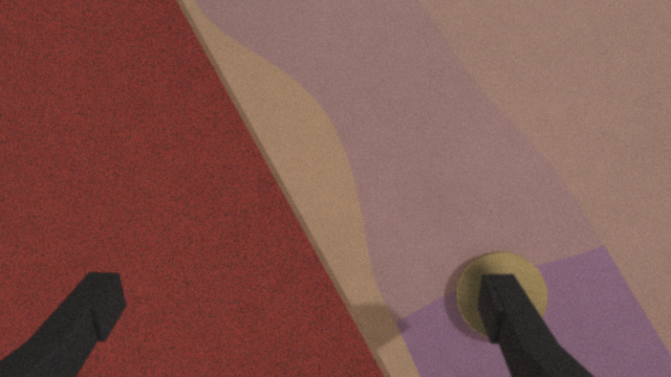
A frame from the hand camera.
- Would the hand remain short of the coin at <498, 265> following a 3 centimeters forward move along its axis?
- Nope.
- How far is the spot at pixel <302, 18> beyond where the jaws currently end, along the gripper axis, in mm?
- Still 53 millimeters.
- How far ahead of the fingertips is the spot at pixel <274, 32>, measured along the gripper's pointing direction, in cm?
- 5.2 centimeters.
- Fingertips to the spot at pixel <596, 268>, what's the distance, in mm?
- About 81 millimeters straight-line.
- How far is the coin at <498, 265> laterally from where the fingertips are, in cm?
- Best guess: 5.4 centimeters right.
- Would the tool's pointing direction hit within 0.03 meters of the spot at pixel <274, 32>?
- Nope.
